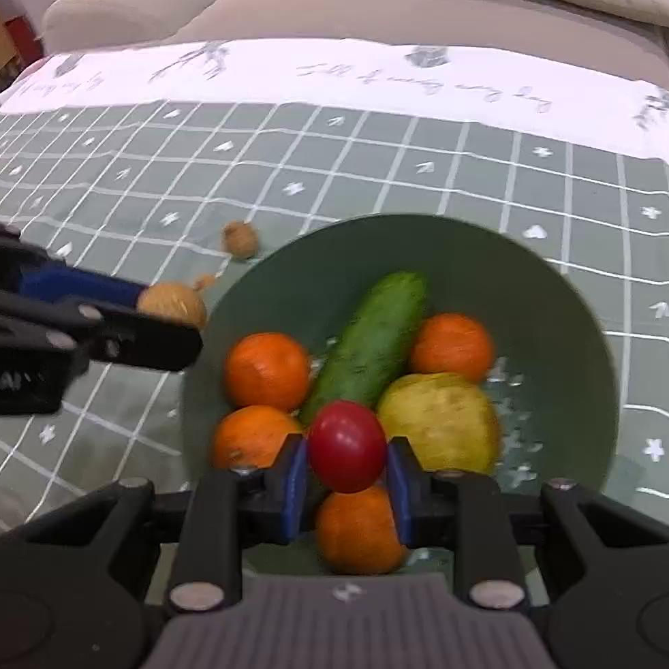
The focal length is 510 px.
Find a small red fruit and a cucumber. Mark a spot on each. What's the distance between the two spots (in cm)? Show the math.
Small red fruit: pixel (347, 445), depth ≈ 14.6 cm
Cucumber: pixel (374, 339), depth ≈ 25.8 cm
Offset in the image plane ≈ 3.1 cm
Depth offset = 25.8 − 14.6 = 11.2 cm
Total distance = √(offset in the image plane² + depth offset²) = √(3.1² + 11.2²) = 11.6 cm
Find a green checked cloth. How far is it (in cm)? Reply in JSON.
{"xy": [493, 176], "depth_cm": 38.9}
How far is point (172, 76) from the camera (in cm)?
55.5
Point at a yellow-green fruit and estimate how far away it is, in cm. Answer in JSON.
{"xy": [442, 421], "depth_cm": 22.3}
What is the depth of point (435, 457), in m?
0.218
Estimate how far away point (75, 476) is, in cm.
29.1
